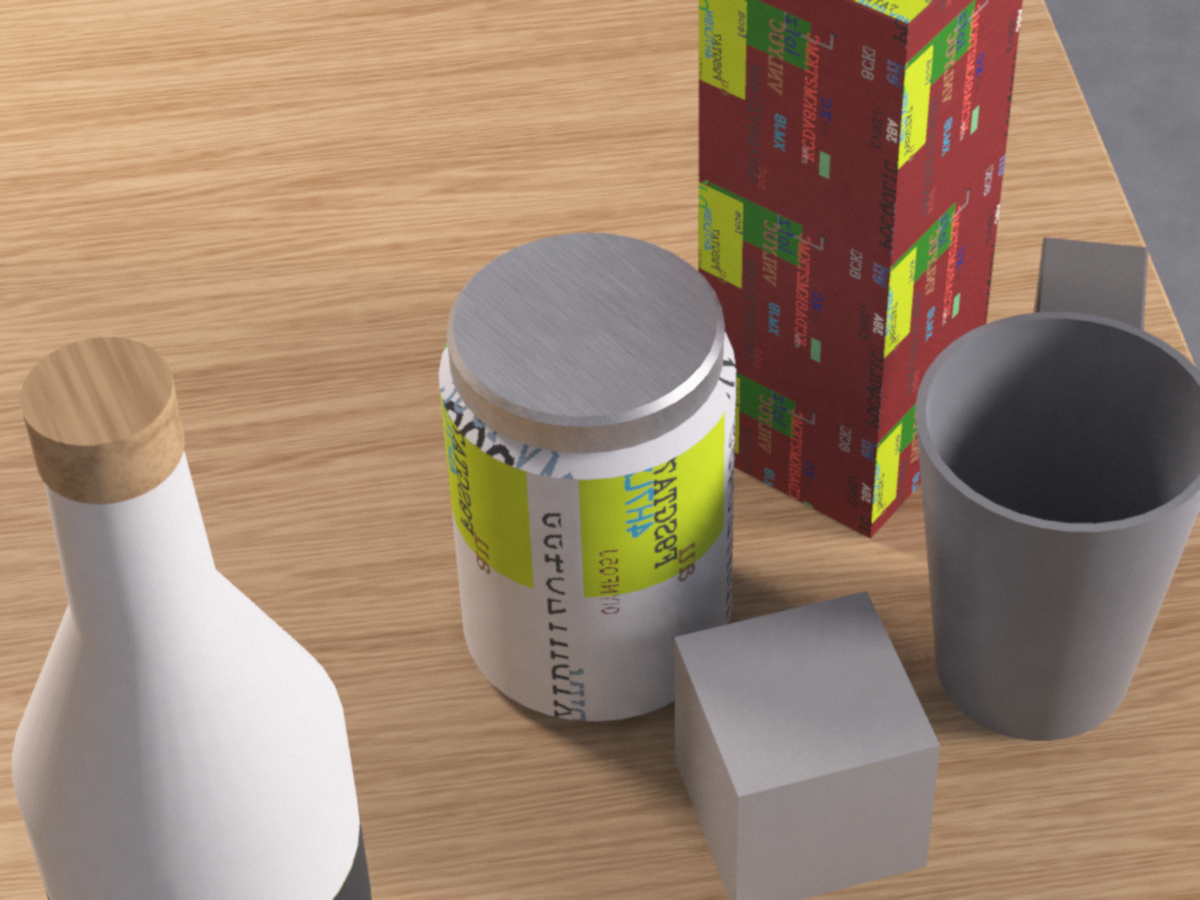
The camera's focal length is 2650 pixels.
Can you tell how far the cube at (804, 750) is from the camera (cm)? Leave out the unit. 75.6
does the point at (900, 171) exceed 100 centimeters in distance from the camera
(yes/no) No
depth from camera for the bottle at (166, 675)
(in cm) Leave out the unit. 56.1
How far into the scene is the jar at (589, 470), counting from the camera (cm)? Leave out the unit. 75.1
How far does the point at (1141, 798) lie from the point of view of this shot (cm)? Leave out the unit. 81.5
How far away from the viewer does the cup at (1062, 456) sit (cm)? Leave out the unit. 83.1
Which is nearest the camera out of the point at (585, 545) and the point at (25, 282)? point at (585, 545)
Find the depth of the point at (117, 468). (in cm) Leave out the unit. 51.8
